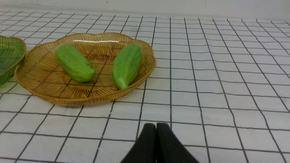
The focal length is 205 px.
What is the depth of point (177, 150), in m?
0.085
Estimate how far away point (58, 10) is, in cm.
75.0
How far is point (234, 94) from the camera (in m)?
0.373
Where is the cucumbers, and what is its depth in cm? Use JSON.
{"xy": [75, 62], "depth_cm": 36.4}
